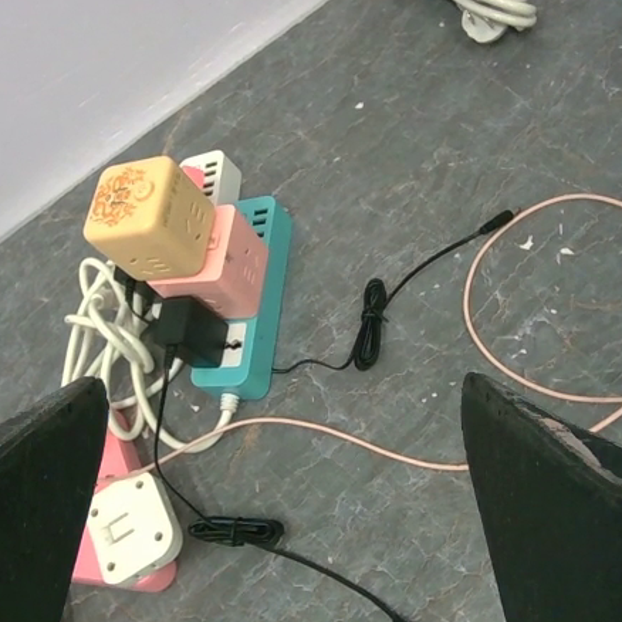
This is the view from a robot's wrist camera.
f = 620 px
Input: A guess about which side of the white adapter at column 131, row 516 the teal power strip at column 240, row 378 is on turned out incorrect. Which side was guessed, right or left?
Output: left
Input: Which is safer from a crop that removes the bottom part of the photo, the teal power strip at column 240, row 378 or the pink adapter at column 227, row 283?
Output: the pink adapter
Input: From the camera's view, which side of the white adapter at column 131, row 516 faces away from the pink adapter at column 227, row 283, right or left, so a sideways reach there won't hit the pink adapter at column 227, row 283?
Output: left
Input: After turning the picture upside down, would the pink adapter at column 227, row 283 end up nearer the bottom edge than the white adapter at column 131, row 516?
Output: yes
